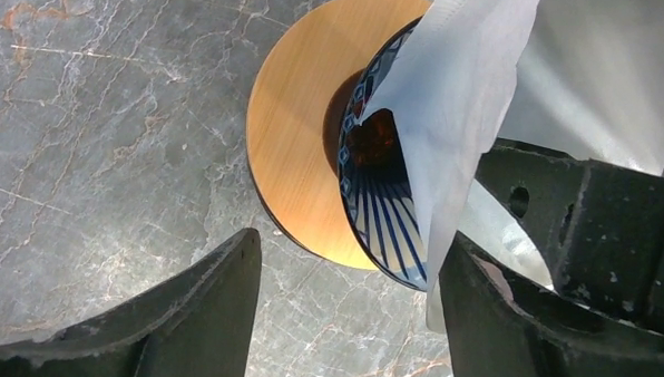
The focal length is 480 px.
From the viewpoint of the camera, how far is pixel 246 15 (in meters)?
0.277

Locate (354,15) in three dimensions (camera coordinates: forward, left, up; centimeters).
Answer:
(19.7, -1.0, 7.2)

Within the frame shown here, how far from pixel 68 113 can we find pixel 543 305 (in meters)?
0.257

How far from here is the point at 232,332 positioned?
11.3cm

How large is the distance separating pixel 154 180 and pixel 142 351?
0.729 ft

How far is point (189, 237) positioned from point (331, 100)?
0.135 metres

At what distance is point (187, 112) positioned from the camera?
0.276 metres

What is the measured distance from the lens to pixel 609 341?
6.7 cm

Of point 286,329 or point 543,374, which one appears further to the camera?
point 286,329

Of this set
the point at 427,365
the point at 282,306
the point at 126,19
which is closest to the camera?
the point at 126,19

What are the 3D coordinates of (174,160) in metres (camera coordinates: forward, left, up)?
(0.277, 0.089, 0.016)

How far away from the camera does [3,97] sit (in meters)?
0.252

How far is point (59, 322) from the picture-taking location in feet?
0.893

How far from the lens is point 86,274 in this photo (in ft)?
0.894

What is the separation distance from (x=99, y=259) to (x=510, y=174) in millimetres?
237

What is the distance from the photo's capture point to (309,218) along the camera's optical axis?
20.3 centimetres

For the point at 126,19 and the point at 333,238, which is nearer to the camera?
the point at 333,238
